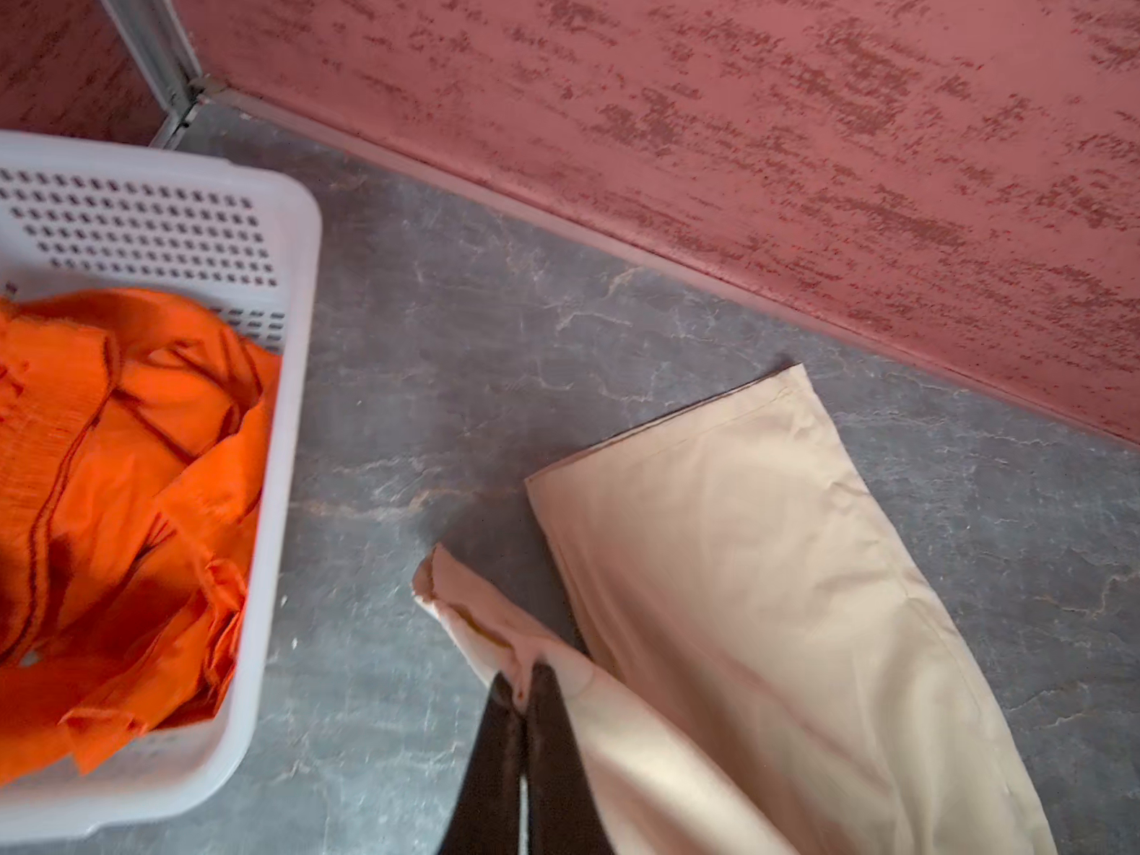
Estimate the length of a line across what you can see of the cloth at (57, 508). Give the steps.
Physical size ≈ 28.8 cm
Opposite edges: (57, 297), (57, 760)
Apparent size = 760 - 297 = 463 px
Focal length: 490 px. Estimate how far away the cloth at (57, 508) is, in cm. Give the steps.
Depth = focal length × physical size / apparent size = 490 × 28.8 / 463 = 30.5 cm
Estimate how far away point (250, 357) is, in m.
0.38
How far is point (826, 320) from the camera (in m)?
0.51
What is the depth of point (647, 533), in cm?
41.5
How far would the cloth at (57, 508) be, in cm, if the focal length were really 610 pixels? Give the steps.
Depth = focal length × physical size / apparent size = 610 × 28.8 / 463 = 37.9 cm
